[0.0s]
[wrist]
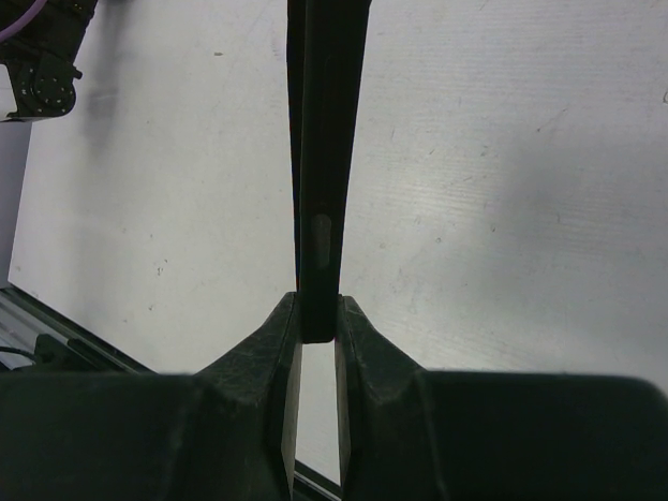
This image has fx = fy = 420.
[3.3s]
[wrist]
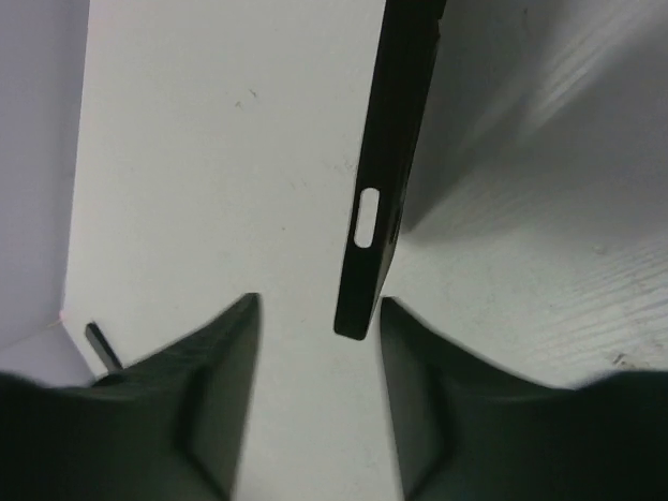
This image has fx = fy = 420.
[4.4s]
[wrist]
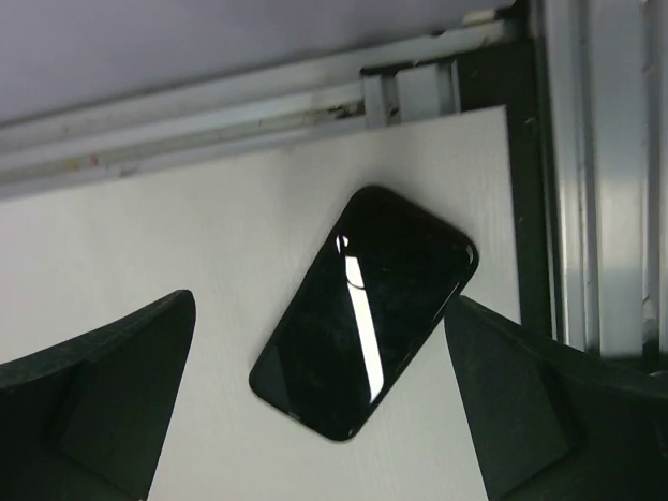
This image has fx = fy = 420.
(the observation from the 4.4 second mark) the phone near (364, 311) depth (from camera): 23.8 cm
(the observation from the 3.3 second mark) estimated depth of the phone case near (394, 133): 12.6 cm
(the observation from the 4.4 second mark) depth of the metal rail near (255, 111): 24.1 cm
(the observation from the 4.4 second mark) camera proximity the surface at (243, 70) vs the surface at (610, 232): the surface at (610, 232)
